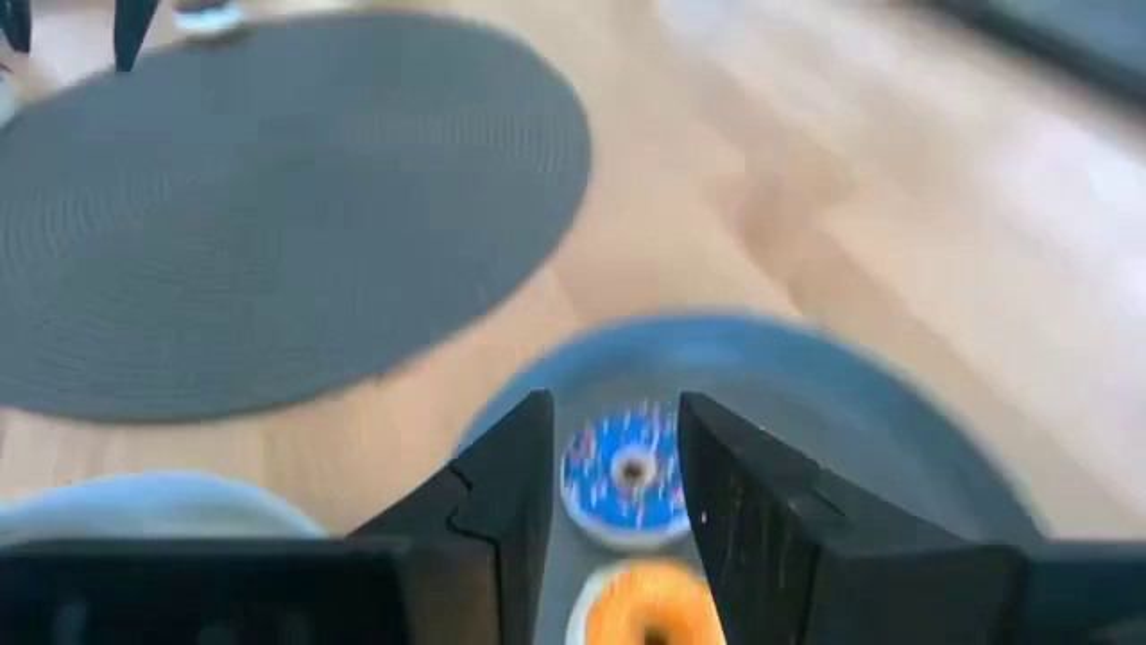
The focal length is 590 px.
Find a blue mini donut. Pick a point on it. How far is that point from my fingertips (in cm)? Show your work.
Where the fingertips would meet: pixel (629, 422), depth ~ 10.9 cm
Blue mini donut: pixel (622, 493), depth ~ 19.2 cm
Forward = object depth - fingertip depth = 19.2 - 10.9 = 8.3 cm
Right of the fingertips ~ 0.6 cm
Down from the fingertips ~ 3.8 cm
Total distance = sqrt(forward**2 + right**2 + down**2) = sqrt(8.3**2 + 0.6**2 + 3.8**2) = 9.1 cm
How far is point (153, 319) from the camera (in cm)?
26.7
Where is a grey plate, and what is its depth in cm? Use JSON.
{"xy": [810, 391], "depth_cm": 23.2}
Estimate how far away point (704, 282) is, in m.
0.278
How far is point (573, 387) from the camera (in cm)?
22.9
